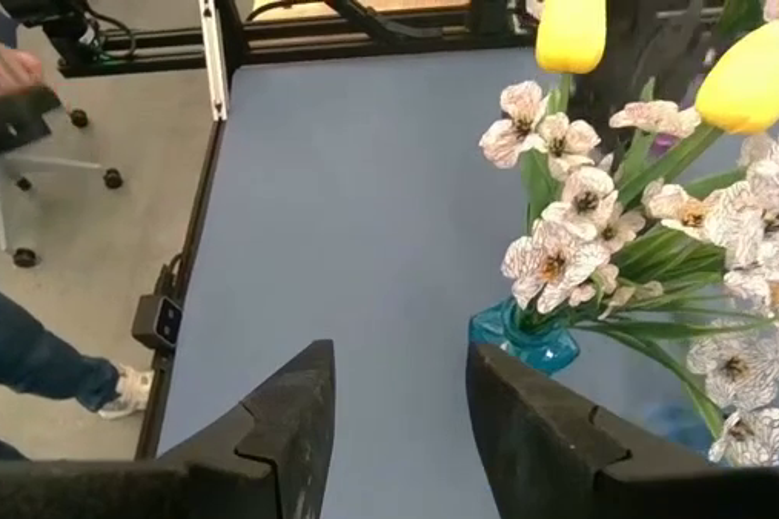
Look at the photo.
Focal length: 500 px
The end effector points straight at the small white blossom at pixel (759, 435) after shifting 149 millimetres right and 70 millimetres down.
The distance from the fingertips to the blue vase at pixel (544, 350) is 313 millimetres.
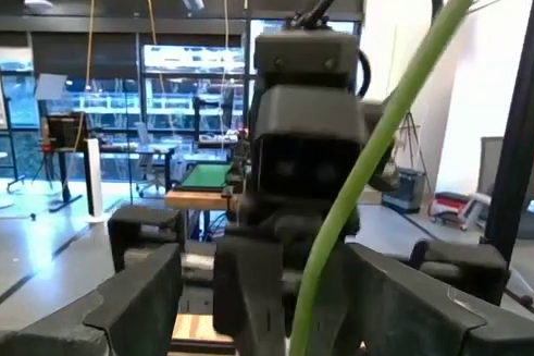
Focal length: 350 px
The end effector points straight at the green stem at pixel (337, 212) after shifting 19 millimetres right and 20 millimetres up.
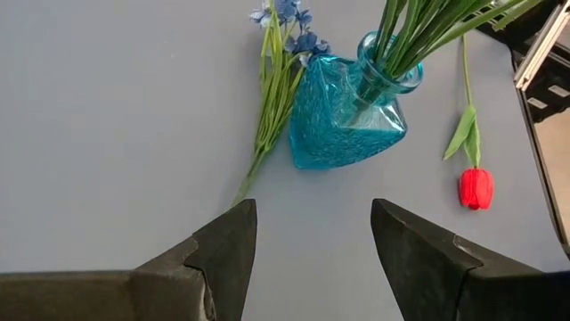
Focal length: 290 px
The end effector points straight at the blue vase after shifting 30 millimetres right and 18 millimetres up.
